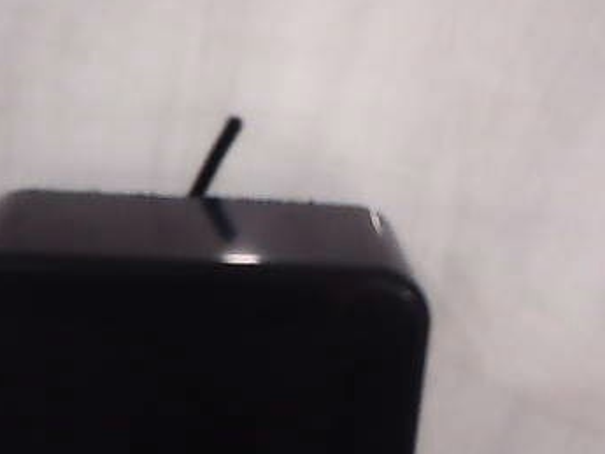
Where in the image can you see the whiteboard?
[593, 177]

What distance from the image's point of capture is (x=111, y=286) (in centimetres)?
8.4

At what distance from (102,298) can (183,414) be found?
1.6 cm

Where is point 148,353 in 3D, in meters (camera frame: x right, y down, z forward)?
(-0.017, 0.014, 0.087)

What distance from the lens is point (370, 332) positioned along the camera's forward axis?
0.293 ft

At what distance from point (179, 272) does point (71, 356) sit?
0.049 ft

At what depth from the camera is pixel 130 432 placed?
0.089 metres

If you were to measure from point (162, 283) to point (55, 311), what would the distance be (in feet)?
0.038

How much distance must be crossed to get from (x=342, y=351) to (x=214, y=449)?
0.019m

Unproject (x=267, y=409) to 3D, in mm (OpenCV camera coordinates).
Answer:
(-4, 21, 90)

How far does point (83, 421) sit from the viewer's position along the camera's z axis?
0.286 feet

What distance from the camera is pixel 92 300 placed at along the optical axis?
0.275 feet

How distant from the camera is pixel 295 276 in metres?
0.087

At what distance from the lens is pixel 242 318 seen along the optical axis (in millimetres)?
87

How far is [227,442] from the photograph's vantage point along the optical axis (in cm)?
9.1
